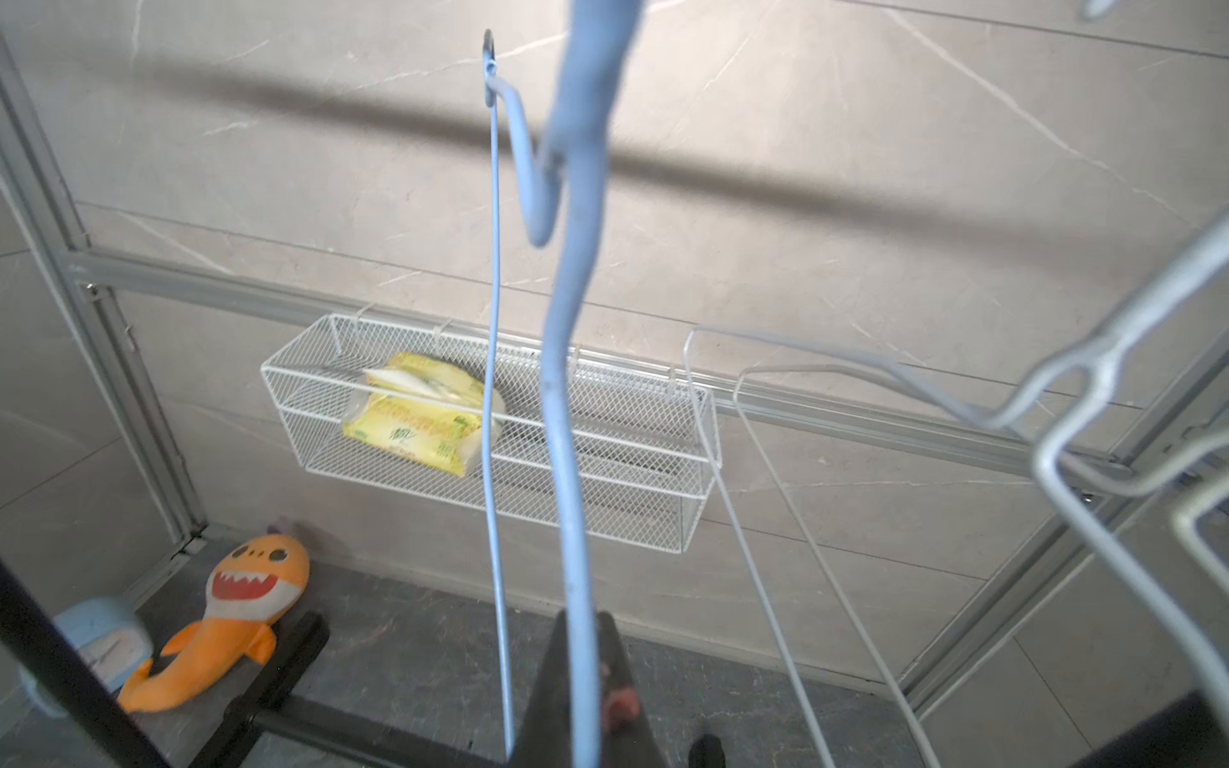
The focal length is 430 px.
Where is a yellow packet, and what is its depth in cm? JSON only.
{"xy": [433, 433], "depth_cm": 38.6}
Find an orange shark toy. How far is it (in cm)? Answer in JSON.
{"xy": [258, 582], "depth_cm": 56.6}
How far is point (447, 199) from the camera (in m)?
0.43
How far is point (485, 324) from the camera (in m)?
0.49
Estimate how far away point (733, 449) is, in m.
0.52
